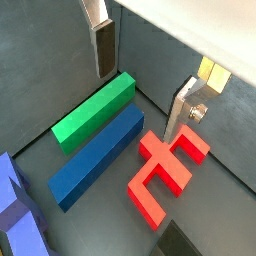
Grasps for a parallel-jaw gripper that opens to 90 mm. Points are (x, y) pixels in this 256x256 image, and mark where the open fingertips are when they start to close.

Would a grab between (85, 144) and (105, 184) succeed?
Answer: Yes

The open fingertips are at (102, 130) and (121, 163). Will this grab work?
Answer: Yes

